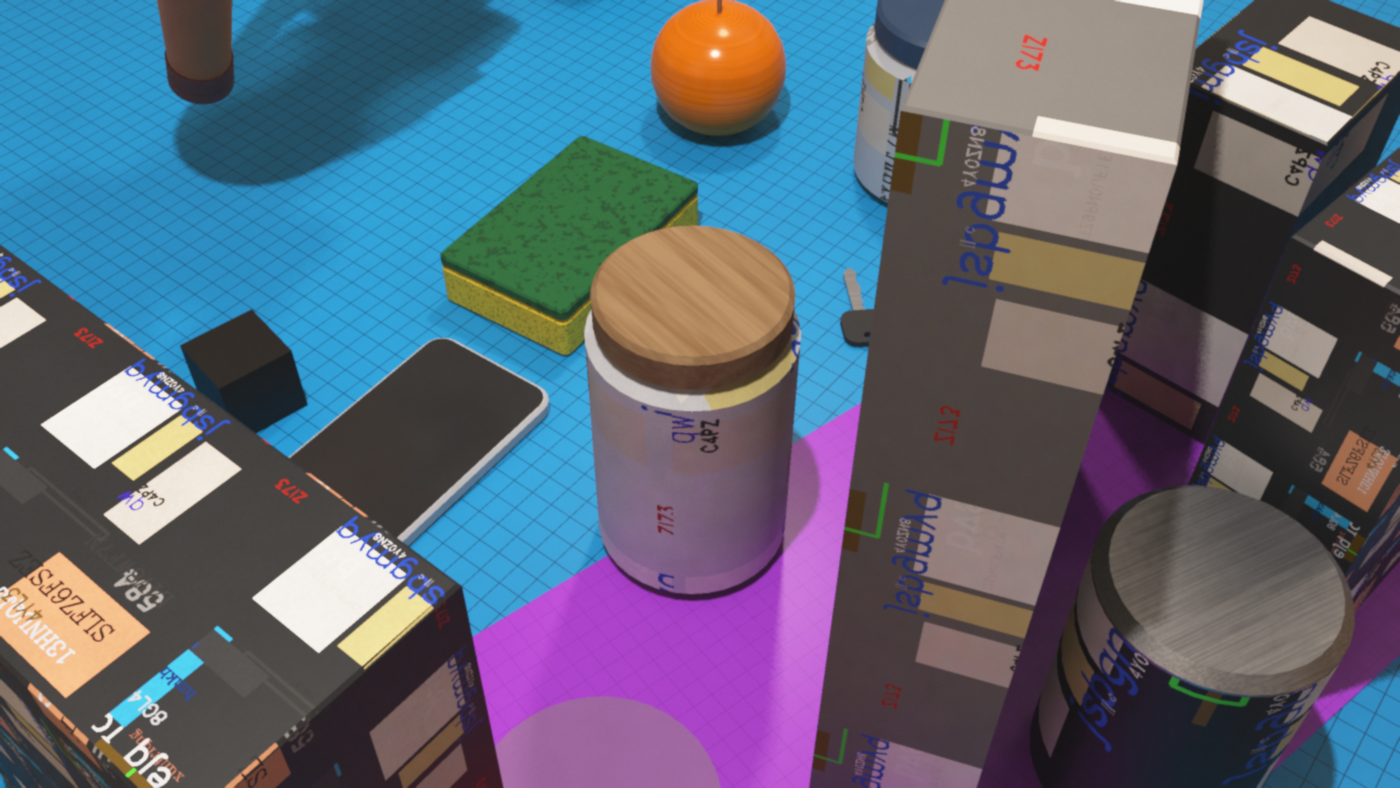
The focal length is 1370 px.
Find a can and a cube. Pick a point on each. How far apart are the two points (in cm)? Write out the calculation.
Can: pixel (1190, 646), depth ≈ 38.0 cm
Cube: pixel (246, 371), depth ≈ 55.9 cm
Difference in the image plane ≈ 33.0 cm
Depth difference = 55.9 − 38.0 = 17.9 cm
Straight-line distance = √(difference in the image plane² + depth difference²) = √(33.0² + 17.9²) = 37.5 cm
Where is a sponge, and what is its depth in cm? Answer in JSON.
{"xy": [562, 239], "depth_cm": 62.4}
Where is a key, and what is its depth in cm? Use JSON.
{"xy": [857, 316], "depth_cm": 62.6}
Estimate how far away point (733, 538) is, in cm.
49.7
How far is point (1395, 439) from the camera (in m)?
0.386
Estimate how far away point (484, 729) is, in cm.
28.4
